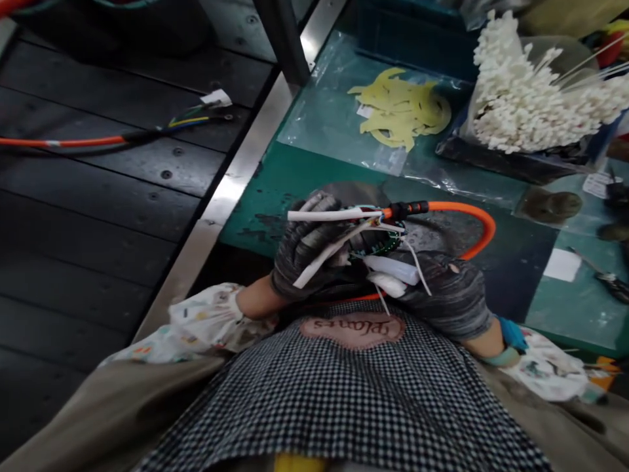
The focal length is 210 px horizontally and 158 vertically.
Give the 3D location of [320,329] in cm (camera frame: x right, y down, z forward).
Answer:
(0.8, 14.0, 23.2)

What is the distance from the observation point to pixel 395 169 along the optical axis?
0.994ft

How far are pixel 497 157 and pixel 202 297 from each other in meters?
0.475

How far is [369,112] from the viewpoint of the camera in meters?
0.316

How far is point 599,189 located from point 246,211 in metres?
0.576

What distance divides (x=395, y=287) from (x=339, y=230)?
10.0cm

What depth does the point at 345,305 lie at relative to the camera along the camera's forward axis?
313 millimetres

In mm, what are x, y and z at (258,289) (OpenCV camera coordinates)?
(-66, 88, 271)

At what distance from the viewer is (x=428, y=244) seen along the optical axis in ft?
0.978

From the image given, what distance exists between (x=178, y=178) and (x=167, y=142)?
0.076m

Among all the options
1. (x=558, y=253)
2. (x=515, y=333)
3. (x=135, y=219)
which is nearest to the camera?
(x=515, y=333)

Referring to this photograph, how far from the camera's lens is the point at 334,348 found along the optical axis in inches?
7.67

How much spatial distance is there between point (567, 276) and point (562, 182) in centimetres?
20.1

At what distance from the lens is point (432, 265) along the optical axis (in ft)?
0.579

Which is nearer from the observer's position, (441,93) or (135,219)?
(441,93)

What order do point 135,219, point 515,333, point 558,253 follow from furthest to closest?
point 135,219 → point 558,253 → point 515,333

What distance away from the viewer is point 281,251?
21.8 centimetres

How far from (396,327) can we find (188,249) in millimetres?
343

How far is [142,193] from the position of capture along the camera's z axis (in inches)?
15.38

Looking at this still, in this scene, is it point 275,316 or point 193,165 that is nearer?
point 275,316

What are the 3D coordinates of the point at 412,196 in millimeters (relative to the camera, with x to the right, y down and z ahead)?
(157, -85, 305)

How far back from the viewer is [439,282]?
16.8cm

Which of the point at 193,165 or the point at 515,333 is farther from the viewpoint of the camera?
the point at 193,165
